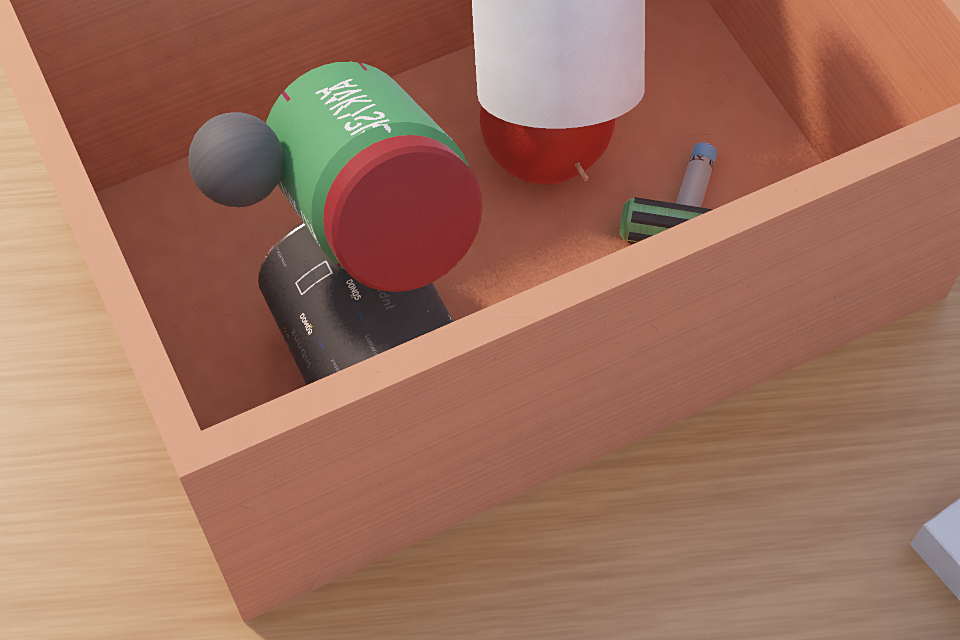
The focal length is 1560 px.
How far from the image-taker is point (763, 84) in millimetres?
843

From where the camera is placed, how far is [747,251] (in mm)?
621

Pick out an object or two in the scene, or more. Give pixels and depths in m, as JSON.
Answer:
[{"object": "ball", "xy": [236, 159], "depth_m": 0.638}]

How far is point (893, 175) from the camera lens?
0.626m

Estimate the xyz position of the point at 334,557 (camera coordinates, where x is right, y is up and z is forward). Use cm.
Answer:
(-6.4, -10.5, 69.0)

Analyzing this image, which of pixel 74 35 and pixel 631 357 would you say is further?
pixel 74 35

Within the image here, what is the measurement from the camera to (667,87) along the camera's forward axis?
2.762 ft

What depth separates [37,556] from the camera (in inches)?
28.34

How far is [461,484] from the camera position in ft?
2.256

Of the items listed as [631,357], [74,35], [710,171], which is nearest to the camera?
[631,357]

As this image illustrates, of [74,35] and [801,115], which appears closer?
[74,35]

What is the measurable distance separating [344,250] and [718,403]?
225 millimetres

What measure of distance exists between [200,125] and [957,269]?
0.386 metres

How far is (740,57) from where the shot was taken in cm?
85.1

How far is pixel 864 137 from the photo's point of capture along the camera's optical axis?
76.7cm

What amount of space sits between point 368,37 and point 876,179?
0.300m

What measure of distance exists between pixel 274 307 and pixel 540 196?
0.534ft

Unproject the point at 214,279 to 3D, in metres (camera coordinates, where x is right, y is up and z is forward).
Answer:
(-0.134, 0.020, 0.786)
